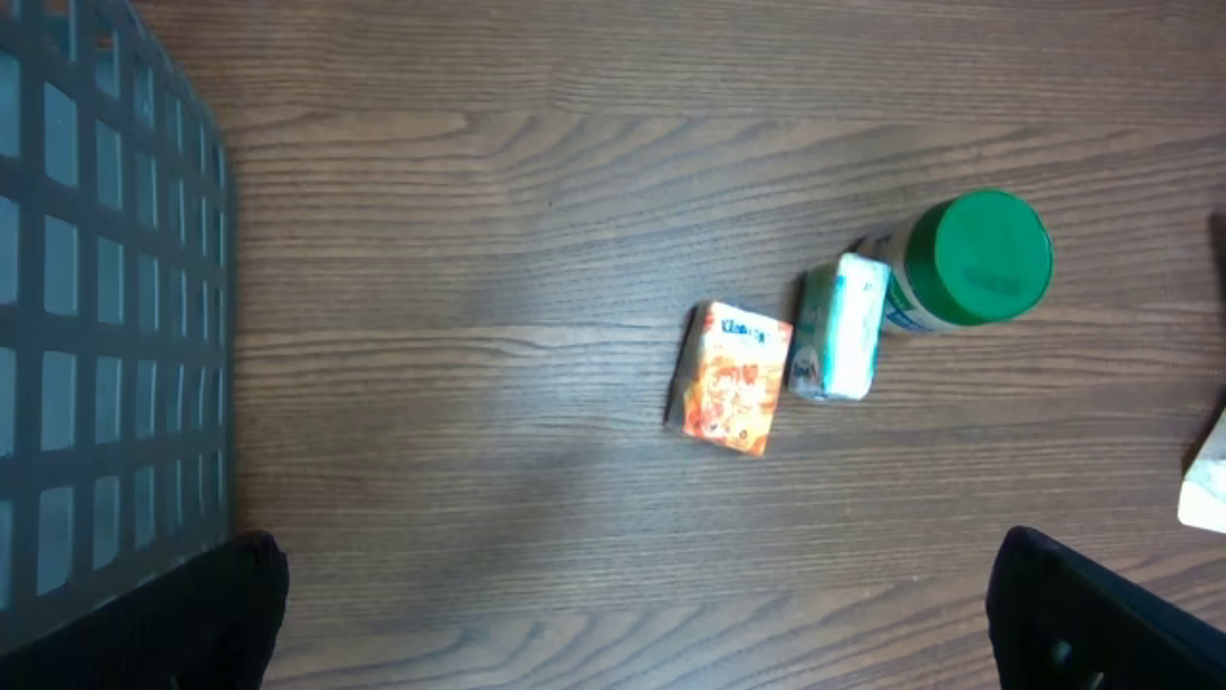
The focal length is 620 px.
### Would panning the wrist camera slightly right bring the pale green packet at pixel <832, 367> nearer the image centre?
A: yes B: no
A: yes

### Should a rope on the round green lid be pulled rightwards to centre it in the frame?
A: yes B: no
B: no

